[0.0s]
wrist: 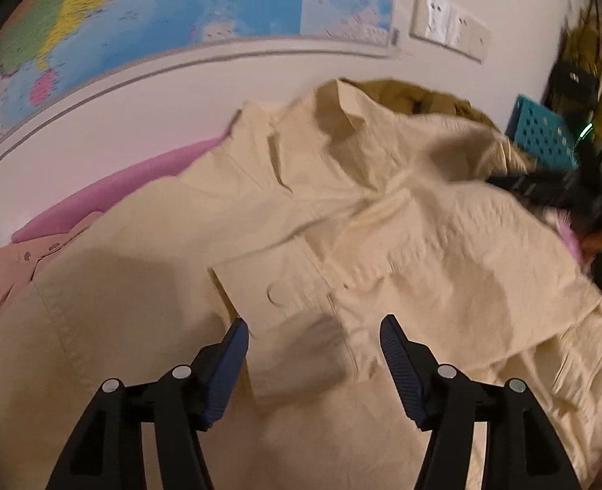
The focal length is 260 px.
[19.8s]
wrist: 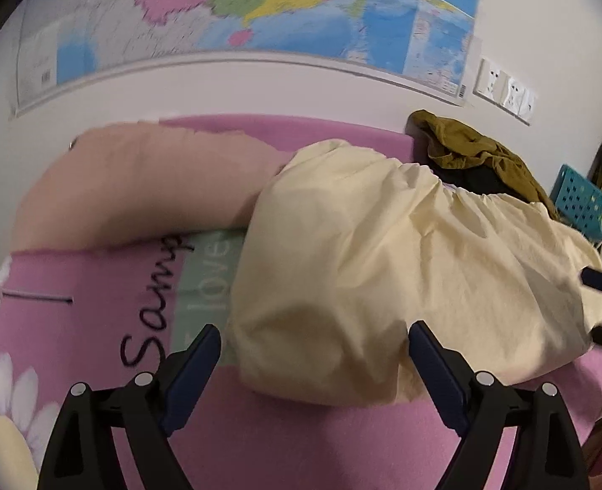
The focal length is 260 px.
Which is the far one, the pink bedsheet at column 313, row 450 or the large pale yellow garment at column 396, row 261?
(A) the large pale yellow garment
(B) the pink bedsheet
A
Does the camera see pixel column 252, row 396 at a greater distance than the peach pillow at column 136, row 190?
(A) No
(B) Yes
A
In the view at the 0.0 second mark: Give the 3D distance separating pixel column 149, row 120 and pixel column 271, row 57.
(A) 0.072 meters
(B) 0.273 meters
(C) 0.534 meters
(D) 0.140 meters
D
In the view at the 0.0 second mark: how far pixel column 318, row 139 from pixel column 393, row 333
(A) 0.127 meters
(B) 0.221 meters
B
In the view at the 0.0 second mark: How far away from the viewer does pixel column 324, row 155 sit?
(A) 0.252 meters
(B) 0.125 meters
A
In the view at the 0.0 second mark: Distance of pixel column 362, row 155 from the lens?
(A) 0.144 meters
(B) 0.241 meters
B
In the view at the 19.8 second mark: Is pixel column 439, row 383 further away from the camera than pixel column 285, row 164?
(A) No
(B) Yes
A
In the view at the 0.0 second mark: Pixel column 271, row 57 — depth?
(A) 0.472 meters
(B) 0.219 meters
B
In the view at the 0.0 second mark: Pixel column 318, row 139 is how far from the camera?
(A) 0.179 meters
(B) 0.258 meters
B
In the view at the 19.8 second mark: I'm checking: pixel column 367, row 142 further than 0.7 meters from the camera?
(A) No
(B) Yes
A
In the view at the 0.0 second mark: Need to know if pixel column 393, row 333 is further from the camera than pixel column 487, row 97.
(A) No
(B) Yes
A
